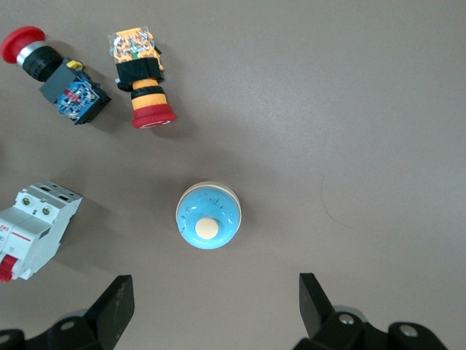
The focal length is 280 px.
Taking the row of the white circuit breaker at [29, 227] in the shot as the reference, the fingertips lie below it.
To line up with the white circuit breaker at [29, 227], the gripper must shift left.
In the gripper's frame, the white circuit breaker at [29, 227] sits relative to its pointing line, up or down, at 1.1 centimetres up.
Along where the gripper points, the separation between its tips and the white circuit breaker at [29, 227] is 6.3 centimetres.
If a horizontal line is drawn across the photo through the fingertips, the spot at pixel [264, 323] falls below it.
